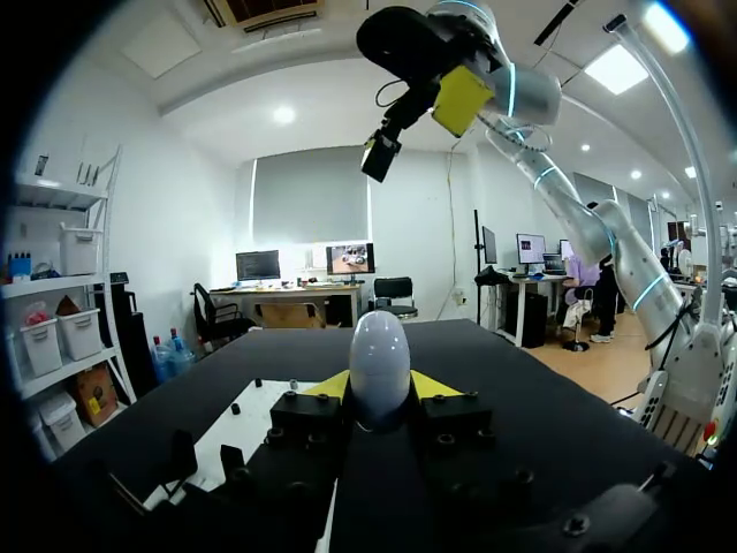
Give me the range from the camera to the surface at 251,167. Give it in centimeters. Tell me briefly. Looking through the camera, the surface at 251,167 is about 274 centimeters away.
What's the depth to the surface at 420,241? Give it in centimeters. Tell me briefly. The distance from the camera to the surface at 420,241 is 287 centimeters.
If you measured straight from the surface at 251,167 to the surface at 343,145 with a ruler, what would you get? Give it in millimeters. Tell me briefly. Measured in 3D, the distance from the surface at 251,167 to the surface at 343,145 is 1311 millimeters.
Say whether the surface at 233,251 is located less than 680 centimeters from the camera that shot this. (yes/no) Yes
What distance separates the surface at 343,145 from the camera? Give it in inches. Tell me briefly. The surface at 343,145 lies at roughly 108 inches from the camera.
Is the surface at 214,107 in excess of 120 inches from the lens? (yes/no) No
